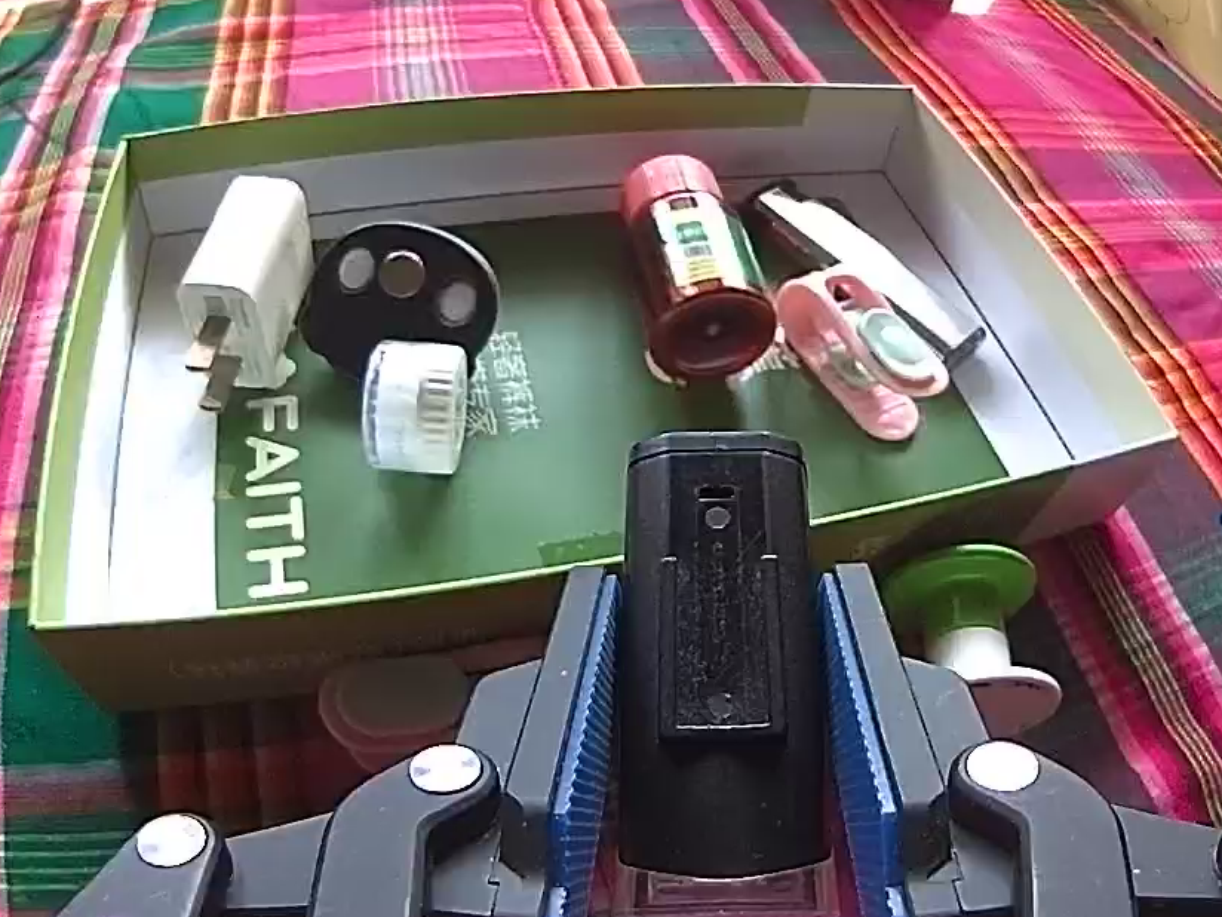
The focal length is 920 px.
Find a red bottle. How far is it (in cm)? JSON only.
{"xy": [697, 270], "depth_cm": 21.0}
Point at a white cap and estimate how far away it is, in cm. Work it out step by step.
Location: (415, 407)
Endpoints: (410, 473), (419, 343)
Size in the image = sqrt((419 - 410)**2 + (473 - 343)**2) = 130 px
Physical size ~ 2.7 cm
Depth = focal length * physical size / size in the image = 920 * 2.7 / 130 = 19.1 cm
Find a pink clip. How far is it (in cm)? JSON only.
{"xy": [846, 359], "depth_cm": 23.3}
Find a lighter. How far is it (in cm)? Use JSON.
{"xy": [834, 238], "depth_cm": 26.0}
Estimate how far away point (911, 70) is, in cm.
37.5
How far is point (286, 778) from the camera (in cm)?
14.5
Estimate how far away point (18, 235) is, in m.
0.221
